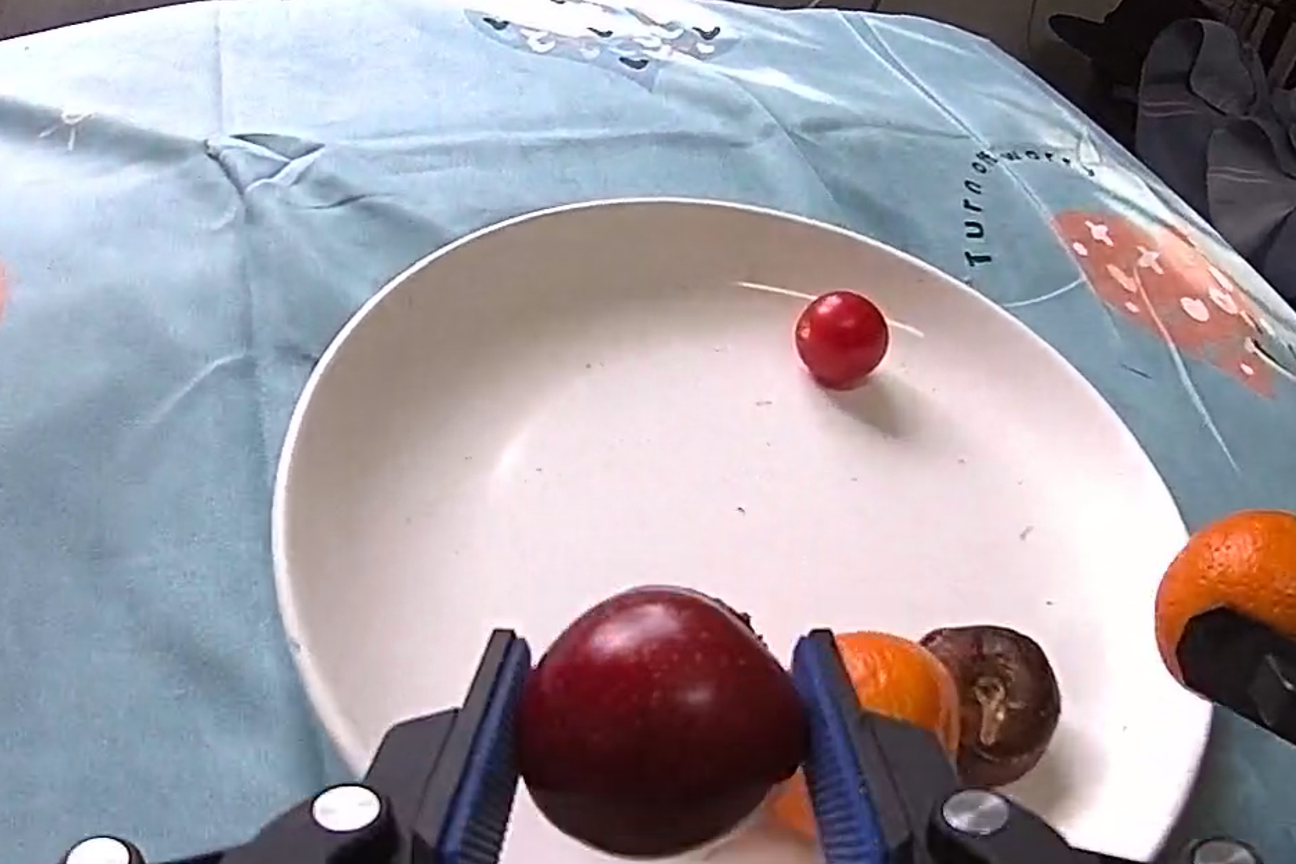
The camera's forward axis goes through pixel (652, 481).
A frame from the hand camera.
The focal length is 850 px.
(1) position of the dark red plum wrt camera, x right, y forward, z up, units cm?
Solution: (0.0, 9.9, -3.5)
